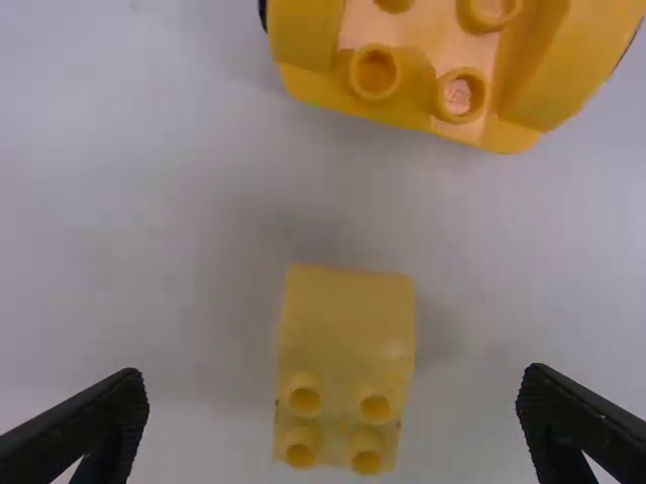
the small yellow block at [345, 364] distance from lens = 3 inches
